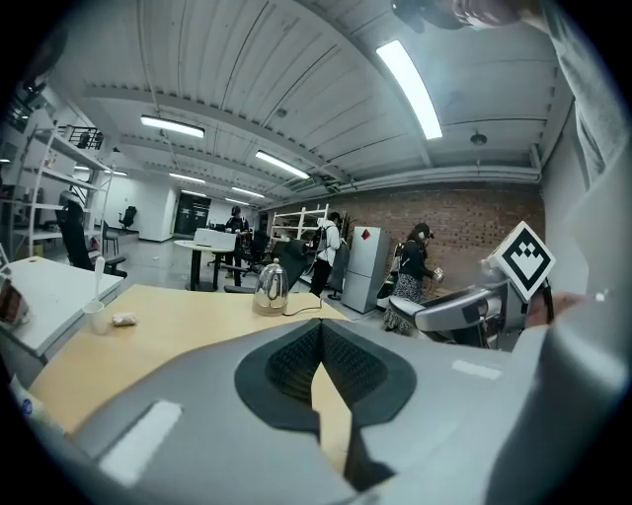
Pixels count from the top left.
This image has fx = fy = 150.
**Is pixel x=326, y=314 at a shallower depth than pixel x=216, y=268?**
Yep

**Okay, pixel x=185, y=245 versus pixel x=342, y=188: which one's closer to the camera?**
pixel x=185, y=245

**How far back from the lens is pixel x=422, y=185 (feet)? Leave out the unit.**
7.8

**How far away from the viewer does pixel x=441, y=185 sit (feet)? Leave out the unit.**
6.9

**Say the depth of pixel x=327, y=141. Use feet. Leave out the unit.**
7.6

